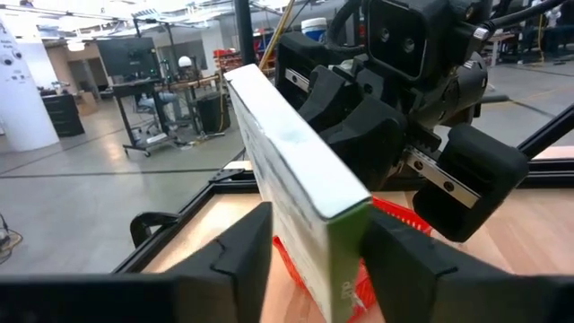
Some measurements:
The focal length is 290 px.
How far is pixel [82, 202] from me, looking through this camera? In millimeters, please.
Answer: 2716 mm
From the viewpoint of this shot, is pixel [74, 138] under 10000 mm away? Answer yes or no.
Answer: yes
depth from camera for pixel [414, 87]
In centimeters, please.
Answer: 18.0 cm
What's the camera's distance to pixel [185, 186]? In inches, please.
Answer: 107.4 in
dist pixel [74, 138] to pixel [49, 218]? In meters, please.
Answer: 2.922 m
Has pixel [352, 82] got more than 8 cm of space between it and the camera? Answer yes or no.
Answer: yes
